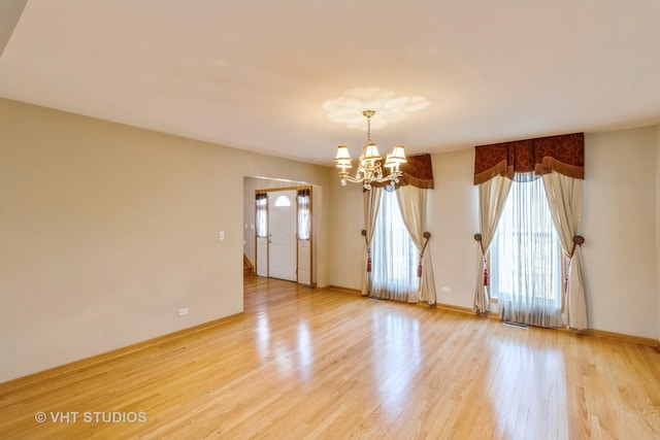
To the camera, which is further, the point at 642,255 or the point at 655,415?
the point at 642,255

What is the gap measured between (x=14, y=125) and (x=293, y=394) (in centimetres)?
351

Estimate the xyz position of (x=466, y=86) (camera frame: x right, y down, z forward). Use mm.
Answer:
(1111, -1090, 2523)

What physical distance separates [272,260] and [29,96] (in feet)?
18.7

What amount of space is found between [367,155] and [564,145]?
2989 millimetres

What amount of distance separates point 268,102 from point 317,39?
1128mm

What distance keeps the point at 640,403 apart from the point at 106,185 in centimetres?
544

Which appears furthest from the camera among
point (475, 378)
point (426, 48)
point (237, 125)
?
point (237, 125)

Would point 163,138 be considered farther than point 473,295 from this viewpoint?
No

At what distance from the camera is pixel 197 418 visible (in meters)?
2.39

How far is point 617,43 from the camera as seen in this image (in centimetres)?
193

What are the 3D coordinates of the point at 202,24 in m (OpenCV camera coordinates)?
(-0.71, -1.09, 1.72)

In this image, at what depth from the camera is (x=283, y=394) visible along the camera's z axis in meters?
2.73

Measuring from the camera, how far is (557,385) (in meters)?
2.85

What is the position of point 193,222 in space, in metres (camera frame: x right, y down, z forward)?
(-1.85, 0.03, 4.20)

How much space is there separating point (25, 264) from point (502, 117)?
16.4 ft

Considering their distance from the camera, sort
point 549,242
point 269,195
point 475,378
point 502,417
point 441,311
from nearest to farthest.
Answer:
point 502,417, point 475,378, point 549,242, point 441,311, point 269,195

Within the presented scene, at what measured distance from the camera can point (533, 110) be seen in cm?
315

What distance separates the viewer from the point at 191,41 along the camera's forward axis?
6.20ft

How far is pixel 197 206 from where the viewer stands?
4234 mm

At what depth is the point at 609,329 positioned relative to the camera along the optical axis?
3.95 metres

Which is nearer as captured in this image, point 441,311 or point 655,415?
point 655,415

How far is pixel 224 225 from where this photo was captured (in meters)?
4.60
